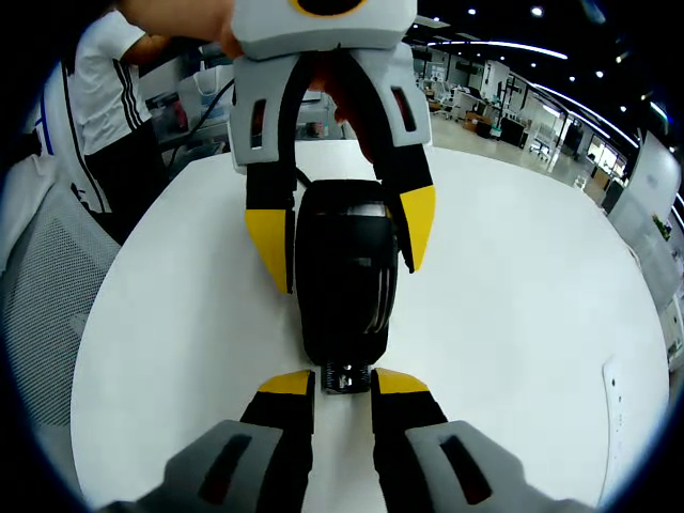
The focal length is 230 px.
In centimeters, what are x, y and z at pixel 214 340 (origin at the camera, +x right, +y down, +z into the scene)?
(-9.3, 5.3, 13.3)

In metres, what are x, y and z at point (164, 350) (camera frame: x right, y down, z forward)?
(-0.139, 0.065, 0.122)

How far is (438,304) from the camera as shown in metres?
0.157

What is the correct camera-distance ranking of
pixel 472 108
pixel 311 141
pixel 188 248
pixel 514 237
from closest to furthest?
pixel 188 248 < pixel 514 237 < pixel 311 141 < pixel 472 108

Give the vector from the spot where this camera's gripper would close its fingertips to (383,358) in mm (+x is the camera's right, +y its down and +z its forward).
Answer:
(19, -3, 6)

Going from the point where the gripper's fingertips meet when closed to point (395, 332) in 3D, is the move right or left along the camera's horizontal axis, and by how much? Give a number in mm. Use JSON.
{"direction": "right", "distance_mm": 29}

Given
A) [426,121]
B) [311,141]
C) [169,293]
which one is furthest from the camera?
[311,141]

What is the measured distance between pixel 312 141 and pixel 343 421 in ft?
1.330

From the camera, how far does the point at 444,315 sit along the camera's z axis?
0.151 metres

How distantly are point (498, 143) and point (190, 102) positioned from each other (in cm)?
457.0

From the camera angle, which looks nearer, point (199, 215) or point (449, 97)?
point (199, 215)

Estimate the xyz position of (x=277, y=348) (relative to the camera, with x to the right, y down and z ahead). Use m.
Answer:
(-0.044, 0.054, 0.134)

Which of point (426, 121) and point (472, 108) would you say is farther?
point (472, 108)

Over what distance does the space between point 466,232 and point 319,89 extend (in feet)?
0.629

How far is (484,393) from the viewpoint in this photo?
111mm

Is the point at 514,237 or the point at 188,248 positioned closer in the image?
the point at 188,248

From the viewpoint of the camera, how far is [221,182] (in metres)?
0.273

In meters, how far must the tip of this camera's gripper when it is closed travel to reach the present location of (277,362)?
0.047

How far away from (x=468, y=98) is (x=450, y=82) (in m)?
0.622

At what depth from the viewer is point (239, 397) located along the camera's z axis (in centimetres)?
11.0

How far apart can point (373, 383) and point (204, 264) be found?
172 millimetres

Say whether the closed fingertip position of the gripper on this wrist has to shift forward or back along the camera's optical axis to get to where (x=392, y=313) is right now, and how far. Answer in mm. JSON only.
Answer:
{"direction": "forward", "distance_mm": 27}

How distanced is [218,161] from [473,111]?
201.52 inches

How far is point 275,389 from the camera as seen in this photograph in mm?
82

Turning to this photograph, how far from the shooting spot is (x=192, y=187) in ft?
0.890

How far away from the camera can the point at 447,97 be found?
141.11 inches

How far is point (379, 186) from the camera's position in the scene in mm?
105
